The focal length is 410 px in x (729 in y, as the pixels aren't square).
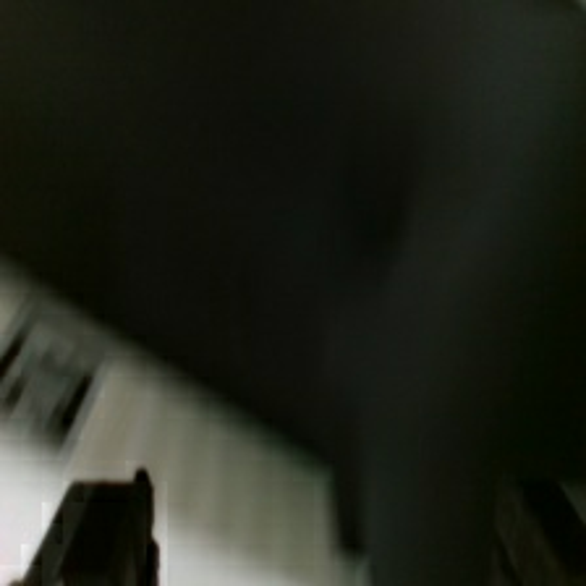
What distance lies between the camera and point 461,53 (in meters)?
0.110

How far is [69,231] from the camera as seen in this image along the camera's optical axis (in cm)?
11.3

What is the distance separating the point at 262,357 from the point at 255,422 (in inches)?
0.52

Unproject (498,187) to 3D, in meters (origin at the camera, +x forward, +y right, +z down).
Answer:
(0.119, 0.058, -0.016)

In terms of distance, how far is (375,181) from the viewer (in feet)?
0.381

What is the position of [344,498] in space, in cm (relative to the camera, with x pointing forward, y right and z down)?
(13.9, 1.6, 4.0)

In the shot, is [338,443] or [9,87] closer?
[9,87]

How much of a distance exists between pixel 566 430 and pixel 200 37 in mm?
136

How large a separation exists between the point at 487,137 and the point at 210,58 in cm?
7.6

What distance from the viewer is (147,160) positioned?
11.0 cm

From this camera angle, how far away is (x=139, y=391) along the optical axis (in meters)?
0.120

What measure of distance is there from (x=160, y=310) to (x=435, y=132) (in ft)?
0.271

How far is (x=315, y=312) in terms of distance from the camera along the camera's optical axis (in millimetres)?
123

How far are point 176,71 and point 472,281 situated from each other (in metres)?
0.091

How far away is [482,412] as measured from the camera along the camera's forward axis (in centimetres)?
13.5

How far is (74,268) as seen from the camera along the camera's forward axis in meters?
0.115

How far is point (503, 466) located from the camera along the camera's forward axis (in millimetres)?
141

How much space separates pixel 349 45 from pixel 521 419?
0.090 metres

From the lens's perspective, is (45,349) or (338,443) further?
(338,443)

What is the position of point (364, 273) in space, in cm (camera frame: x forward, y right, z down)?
(12.2, 2.0, -0.2)
